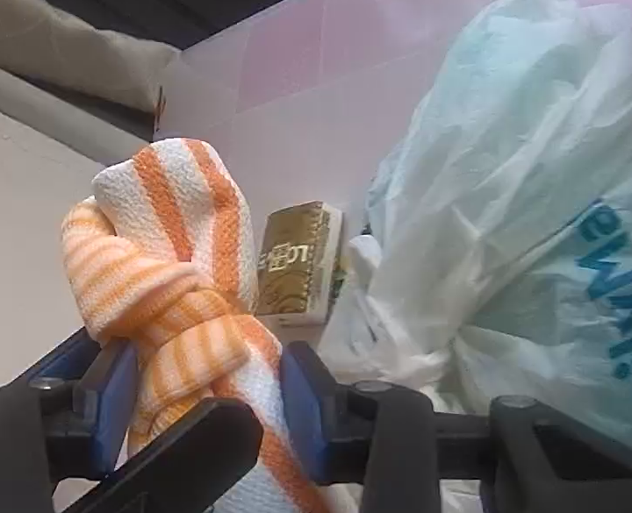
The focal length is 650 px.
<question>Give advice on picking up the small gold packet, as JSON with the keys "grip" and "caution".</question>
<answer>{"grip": "pinch lightly across its sides", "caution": "avoid crushing it or snagging the nearby plastic"}</answer>
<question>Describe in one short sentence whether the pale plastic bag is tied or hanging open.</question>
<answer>The pale plastic bag is gathered and tied.</answer>
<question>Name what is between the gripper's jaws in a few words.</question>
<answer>An orange and white striped cloth</answer>
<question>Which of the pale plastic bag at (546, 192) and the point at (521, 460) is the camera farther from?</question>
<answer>pale plastic bag at (546, 192)</answer>
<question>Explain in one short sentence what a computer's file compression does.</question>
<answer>It encodes data in fewer bits so that files take up less storage space.</answer>
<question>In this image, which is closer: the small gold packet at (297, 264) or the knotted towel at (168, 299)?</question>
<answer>knotted towel</answer>
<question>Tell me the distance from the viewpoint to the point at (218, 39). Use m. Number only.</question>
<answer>0.662</answer>
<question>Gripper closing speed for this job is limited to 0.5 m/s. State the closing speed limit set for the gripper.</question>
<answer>0.5 m/s</answer>
